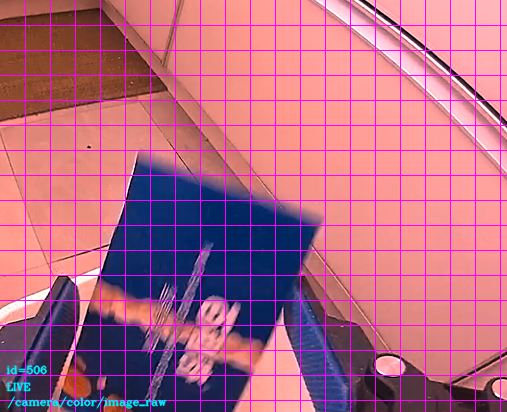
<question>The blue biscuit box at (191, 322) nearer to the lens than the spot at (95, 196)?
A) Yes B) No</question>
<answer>A</answer>
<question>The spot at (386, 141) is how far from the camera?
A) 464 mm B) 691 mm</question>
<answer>A</answer>
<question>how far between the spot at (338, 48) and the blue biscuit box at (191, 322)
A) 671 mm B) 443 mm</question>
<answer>B</answer>
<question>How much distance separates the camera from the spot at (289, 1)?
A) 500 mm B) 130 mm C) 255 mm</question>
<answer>A</answer>
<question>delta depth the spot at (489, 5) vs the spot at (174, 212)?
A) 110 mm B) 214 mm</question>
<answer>B</answer>
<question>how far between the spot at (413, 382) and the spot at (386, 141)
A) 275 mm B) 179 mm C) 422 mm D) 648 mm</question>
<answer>C</answer>
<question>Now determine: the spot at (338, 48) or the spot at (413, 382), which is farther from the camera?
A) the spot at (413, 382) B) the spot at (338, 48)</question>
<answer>B</answer>
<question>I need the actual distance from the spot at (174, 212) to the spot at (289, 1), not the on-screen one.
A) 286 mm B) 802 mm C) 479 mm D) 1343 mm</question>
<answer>C</answer>
